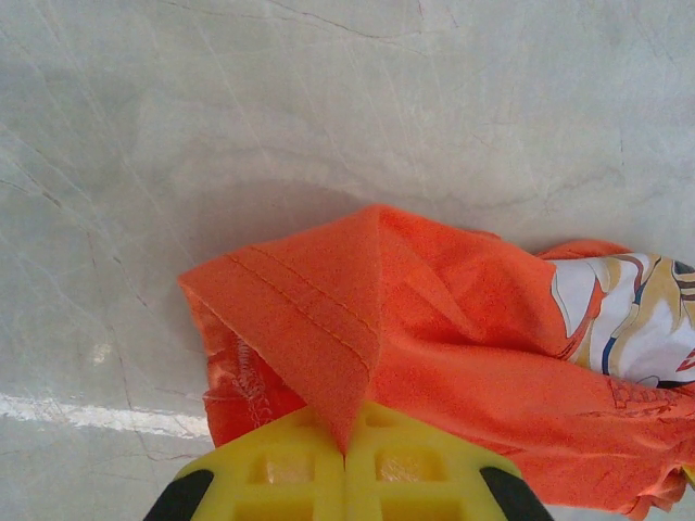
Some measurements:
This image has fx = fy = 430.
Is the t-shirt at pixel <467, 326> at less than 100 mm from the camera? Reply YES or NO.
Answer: NO.
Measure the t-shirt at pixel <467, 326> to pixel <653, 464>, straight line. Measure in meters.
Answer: Around 0.213 m.
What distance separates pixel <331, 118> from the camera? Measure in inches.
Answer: Depth: 5.9 in.
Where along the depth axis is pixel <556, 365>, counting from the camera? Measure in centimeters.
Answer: That's 21.7 cm.
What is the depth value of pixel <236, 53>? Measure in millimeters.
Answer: Around 129 mm.
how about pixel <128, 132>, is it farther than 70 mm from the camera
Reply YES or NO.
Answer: YES.
